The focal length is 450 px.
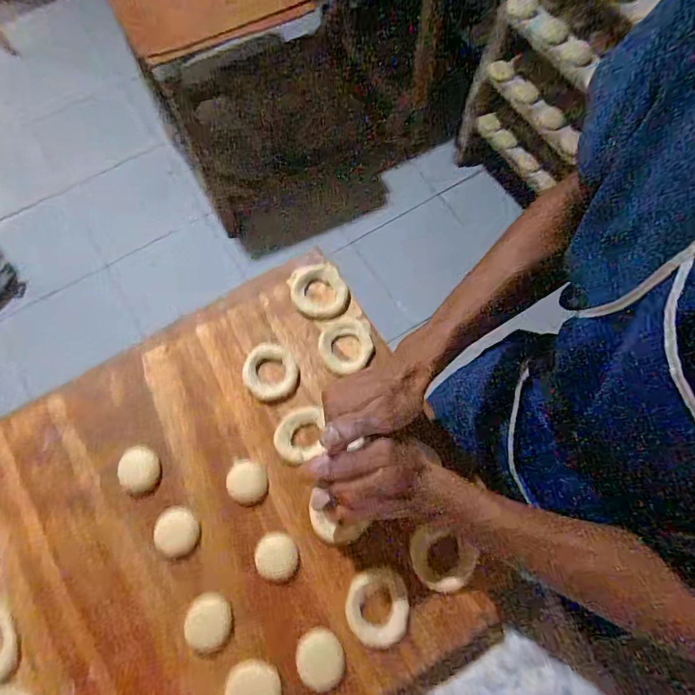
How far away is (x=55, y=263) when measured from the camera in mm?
1610

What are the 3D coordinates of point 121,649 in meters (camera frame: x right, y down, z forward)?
(-0.211, 0.282, 0.419)

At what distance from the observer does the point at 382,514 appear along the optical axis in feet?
1.478

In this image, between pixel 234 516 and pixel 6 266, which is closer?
pixel 234 516

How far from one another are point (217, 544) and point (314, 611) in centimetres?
11.4

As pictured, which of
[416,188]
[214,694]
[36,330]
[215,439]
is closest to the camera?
[214,694]

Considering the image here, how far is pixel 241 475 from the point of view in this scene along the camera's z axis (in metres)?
0.469

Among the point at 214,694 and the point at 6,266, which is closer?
the point at 214,694

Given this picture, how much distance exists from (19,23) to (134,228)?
1.239 metres

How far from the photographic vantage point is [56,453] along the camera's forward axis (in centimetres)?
48.0

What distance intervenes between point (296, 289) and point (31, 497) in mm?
355

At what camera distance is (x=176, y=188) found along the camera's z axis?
1642 mm

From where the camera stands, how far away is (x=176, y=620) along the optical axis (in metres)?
0.426

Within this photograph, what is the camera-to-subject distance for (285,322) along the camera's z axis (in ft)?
1.726

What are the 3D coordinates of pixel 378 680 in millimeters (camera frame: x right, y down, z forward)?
(28, 308, 415)

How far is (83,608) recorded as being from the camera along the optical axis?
0.434m

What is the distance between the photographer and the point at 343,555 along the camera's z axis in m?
0.442

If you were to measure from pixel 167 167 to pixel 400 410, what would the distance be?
1586 mm

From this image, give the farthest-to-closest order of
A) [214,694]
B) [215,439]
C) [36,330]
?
[36,330]
[215,439]
[214,694]

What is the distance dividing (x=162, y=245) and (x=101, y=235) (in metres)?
0.210

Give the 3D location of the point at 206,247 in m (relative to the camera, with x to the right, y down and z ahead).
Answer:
(-0.572, -0.404, 1.818)

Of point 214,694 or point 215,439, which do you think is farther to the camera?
point 215,439

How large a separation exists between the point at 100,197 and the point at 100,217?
7.1 centimetres
